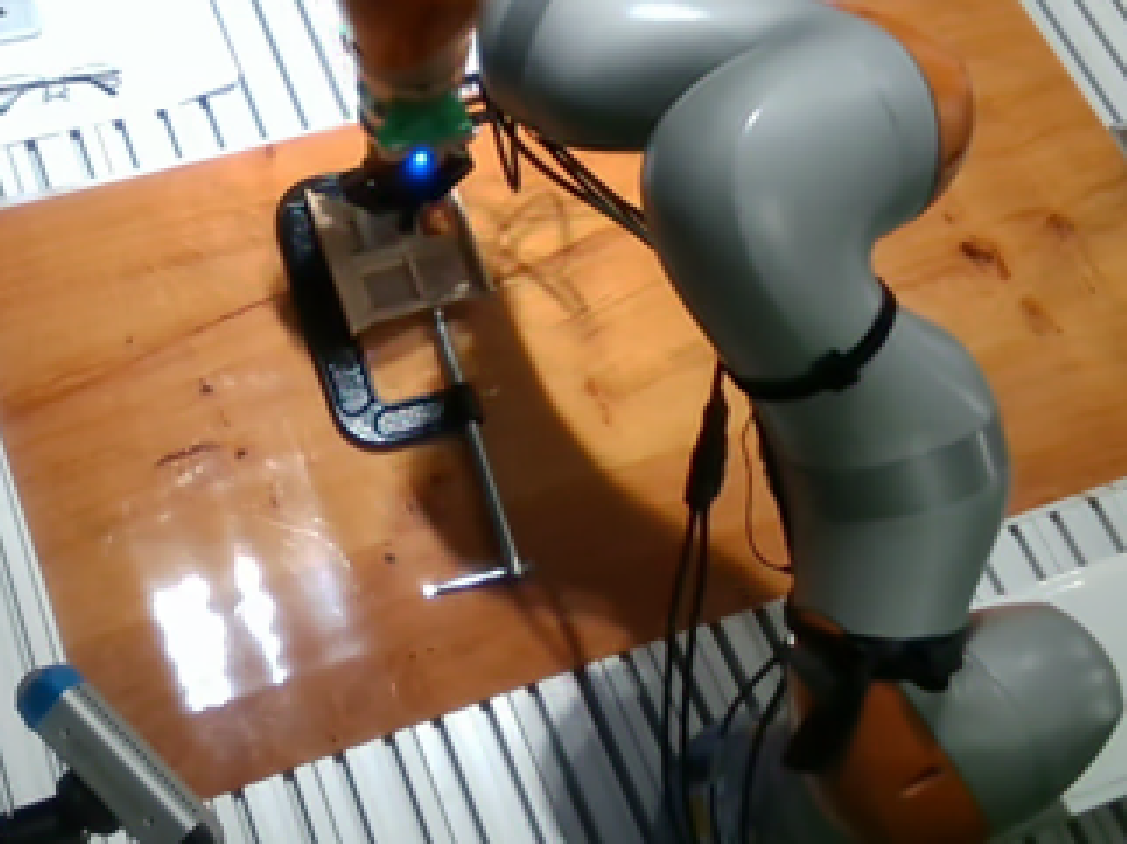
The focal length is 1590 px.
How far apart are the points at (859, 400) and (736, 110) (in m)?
0.183
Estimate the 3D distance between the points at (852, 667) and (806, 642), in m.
0.035
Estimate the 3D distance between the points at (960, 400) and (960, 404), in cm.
0.2
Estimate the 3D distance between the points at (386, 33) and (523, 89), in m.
0.187
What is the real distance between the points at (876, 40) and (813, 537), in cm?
29.9
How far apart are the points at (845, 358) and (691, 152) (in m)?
0.148
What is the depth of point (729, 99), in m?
0.890
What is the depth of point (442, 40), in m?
1.212
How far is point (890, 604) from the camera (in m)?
0.942
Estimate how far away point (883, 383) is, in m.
0.910
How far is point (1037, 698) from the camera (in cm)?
97.5
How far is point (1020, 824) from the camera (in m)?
0.959
